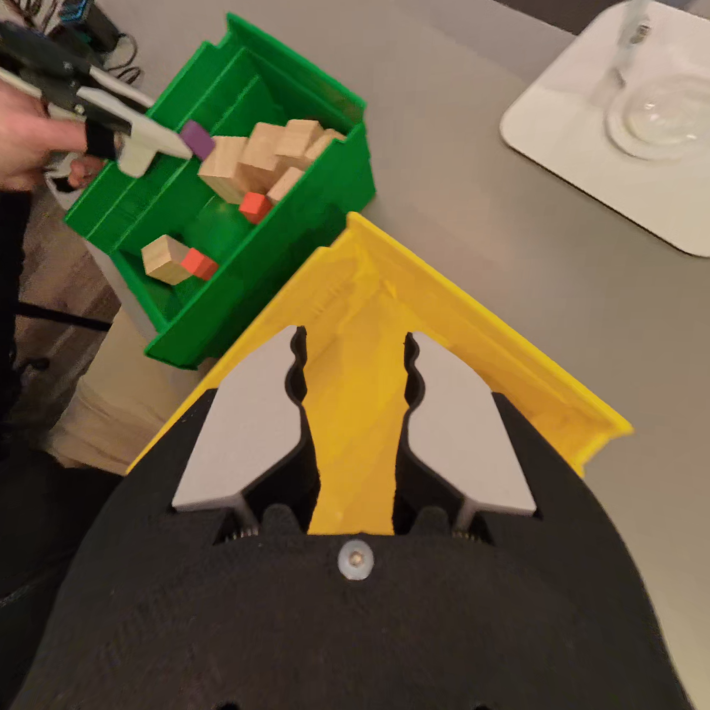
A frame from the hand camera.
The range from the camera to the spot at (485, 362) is 0.24 metres.
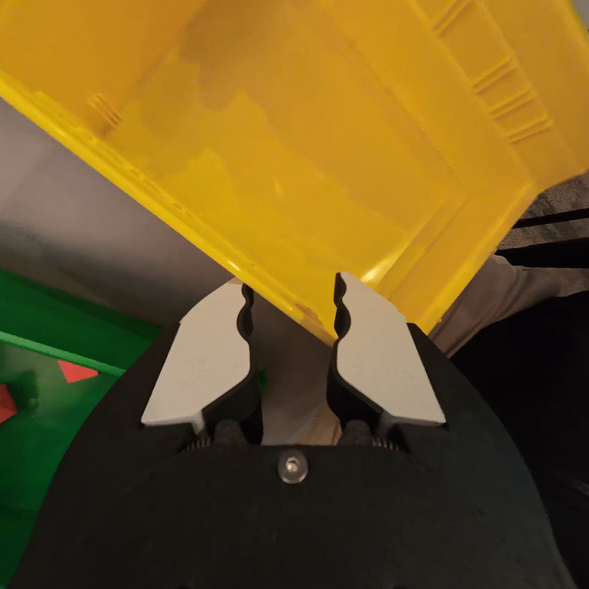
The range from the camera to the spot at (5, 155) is 0.17 metres.
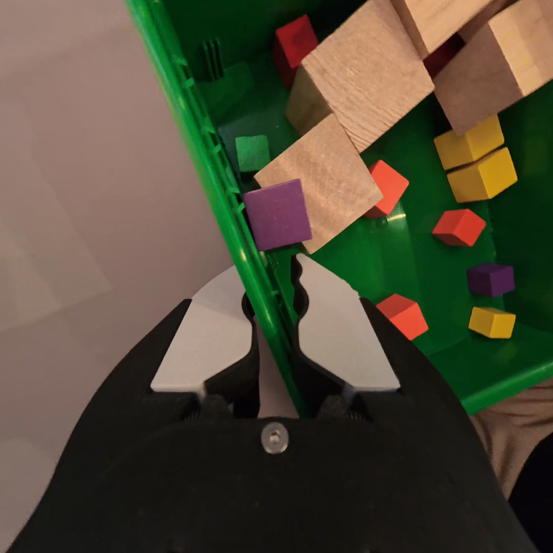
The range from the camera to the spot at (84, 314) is 0.17 metres.
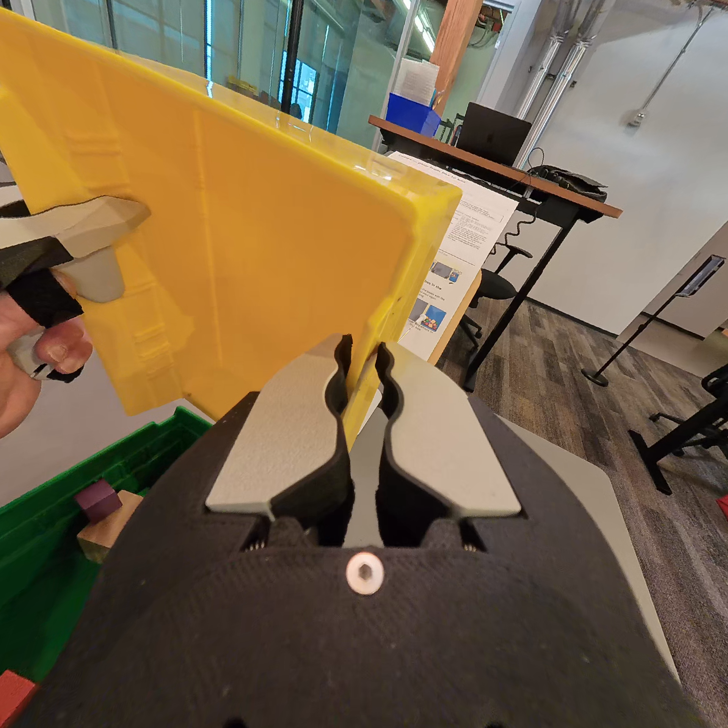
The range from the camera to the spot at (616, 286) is 3.86 metres.
